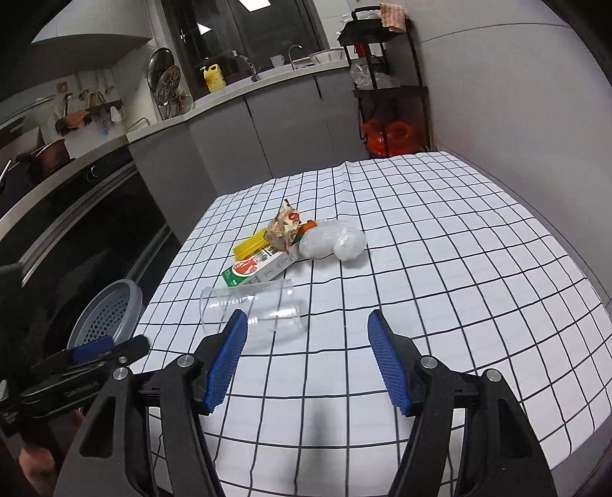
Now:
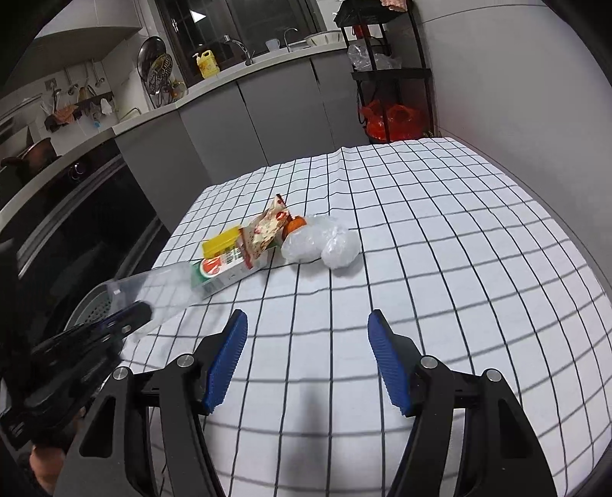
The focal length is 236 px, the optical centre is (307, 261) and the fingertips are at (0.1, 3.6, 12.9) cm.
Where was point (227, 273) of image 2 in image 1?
[264, 270]
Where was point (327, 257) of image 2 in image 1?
[338, 250]
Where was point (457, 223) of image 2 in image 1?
[448, 224]
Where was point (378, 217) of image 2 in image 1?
[379, 221]
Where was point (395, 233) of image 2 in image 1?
[394, 234]
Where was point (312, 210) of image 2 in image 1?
[321, 216]
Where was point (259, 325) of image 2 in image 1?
[279, 312]
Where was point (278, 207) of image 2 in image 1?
[288, 209]
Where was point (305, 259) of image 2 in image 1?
[319, 255]
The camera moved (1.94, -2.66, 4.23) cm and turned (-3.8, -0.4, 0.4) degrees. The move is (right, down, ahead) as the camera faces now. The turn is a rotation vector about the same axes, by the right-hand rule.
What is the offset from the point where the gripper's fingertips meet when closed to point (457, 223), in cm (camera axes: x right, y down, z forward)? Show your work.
Same point in image 1: (448, 224)
Lens distortion: significant, but it mostly cancels in the depth
Corrected for the turn = (448, 224) rotated by (3.8, 0.4, -0.4) degrees = (452, 207)
Shift in y = 207 - 223 = -16 px
Pixels from centre = 207 - 261 = -54 px
Depth = (focal length * move down - pixels from centre * move ahead) / shift = (236 * (-2.66) - (-54) * 4.23) / (-16) = (-627.76 - (-228.42)) / (-16) = -399.34 / (-16) = 25.0 cm
Right of the camera: about 18.8 cm
Down from the camera: about -4.8 cm
From the fingertips = (right, down, depth) - fingertips = (18.8, -4.8, 25.0) - (0.1, 3.6, 12.9) = (18.7, -8.4, 12.1) cm
If I closed now, would that point be between the fingertips? no
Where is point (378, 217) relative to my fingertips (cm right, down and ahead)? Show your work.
Same point in image 1: (379, 221)
Lens distortion: small
Corrected for the turn = (379, 221) rotated by (3.8, 0.4, -0.4) degrees = (381, 204)
Shift in y = 204 - 217 = -13 px
Pixels from centre = 204 - 261 = -57 px
Depth = (focal length * move down - pixels from centre * move ahead) / shift = (236 * (-2.66) - (-57) * 4.23) / (-13) = (-627.76 - (-241.11)) / (-13) = -386.65 / (-13) = 29.7 cm
Right of the camera: about 9.3 cm
Down from the camera: about -5.7 cm
From the fingertips = (right, down, depth) - fingertips = (9.3, -5.7, 29.7) - (0.1, 3.6, 12.9) = (9.2, -9.3, 16.8) cm
If I closed now, would that point be between the fingertips? no
